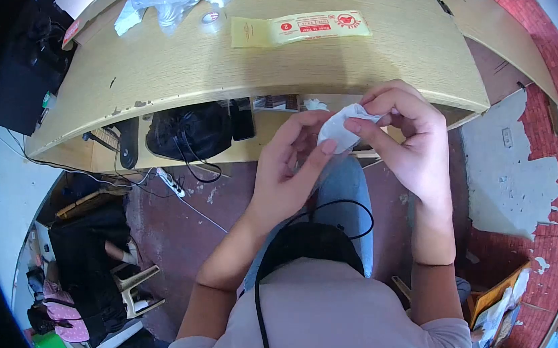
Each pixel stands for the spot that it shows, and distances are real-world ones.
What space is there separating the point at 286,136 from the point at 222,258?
0.641 ft

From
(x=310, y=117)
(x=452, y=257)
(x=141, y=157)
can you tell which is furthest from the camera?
(x=141, y=157)

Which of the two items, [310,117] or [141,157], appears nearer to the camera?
[310,117]

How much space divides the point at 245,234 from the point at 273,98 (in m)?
0.504

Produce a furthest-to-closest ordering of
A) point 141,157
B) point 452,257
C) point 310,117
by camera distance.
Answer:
point 141,157
point 452,257
point 310,117

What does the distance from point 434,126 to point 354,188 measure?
17.50 inches

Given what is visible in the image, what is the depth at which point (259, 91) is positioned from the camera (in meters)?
0.241

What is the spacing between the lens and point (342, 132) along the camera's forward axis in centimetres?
19.2

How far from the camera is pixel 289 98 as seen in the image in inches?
25.10

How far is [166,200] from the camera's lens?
1.265 metres

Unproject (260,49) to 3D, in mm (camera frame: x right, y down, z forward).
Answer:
(-27, -163, 234)

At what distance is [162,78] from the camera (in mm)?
247

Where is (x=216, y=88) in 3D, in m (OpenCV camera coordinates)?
(-0.081, -0.108, 0.238)

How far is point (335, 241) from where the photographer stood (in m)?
0.409

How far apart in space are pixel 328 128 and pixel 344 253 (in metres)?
0.308

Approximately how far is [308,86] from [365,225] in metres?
0.409

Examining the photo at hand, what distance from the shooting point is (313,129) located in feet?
0.708

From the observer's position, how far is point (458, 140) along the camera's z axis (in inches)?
45.77

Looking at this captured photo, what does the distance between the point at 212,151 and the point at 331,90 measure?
534 millimetres

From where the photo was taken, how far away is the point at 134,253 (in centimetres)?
119.9

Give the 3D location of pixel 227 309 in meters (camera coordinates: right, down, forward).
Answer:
(-0.085, 0.211, 0.264)
